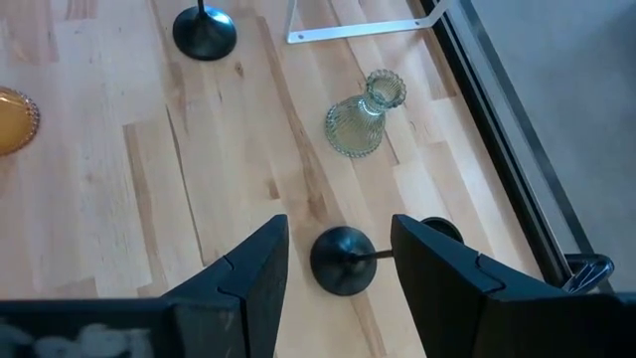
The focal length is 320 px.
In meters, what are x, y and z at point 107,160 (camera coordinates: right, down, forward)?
(-0.198, -0.016, 0.306)

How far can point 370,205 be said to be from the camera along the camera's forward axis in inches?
13.90

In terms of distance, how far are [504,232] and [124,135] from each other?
1.411 ft

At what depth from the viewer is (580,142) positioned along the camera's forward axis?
1.618 metres

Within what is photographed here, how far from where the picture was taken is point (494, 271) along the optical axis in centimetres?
6.7

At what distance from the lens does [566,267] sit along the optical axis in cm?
36.9

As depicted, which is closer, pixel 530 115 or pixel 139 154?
pixel 139 154

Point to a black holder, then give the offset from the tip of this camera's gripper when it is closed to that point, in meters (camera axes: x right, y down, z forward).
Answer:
[343,261], offset (0.016, 0.062, 0.202)

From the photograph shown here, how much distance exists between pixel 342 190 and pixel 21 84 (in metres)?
0.330

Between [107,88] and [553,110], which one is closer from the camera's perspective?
[107,88]

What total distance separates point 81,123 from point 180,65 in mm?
113

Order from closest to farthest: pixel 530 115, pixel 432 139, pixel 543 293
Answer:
pixel 543 293
pixel 432 139
pixel 530 115

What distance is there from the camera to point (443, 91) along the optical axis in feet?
1.383

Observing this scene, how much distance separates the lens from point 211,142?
33.3 centimetres

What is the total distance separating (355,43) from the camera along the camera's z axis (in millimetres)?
411

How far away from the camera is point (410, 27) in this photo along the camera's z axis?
1.436ft

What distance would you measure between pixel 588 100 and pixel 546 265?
6.120 ft

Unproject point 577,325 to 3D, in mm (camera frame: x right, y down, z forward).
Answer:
(34, 19, 41)
